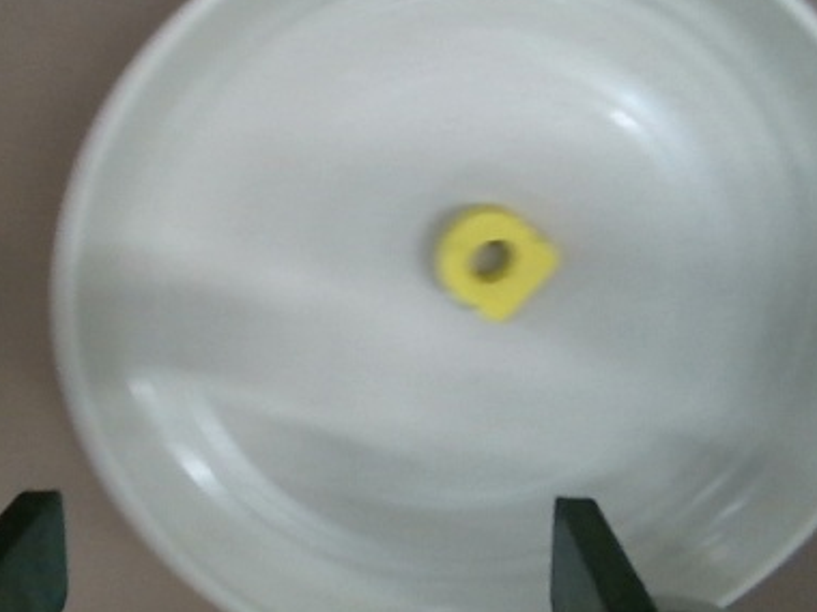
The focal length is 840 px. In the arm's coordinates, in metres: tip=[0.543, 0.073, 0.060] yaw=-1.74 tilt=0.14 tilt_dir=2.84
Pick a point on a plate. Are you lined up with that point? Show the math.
Plate: at (345, 445)
Spot straight below the gripper: (331, 386)
Error right in the picture ≈ 0.003 m
Error up in the picture ≈ -0.018 m
Picture right, in the arm's axes = (cos(yaw), sin(yaw)) = (cos(-1.74), sin(-1.74)) = (-0.168, -0.986)
Picture up, in the arm's axes = (-sin(yaw), cos(yaw)) = (0.986, -0.168)
Move = error right × picture right + error up × picture up = 0.003 × (-0.168, -0.986) + (-0.018) × (0.986, -0.168) = (-0.018, 0.000) m
Goal = tip + move = (0.543, 0.073) + (-0.018, 0.000) = (0.525, 0.073) m
Length of the move = √((-0.018)² + 0.000²) = 0.018 m
Lined up (within 0.02 m)? 0.018 < 0.02, so yes
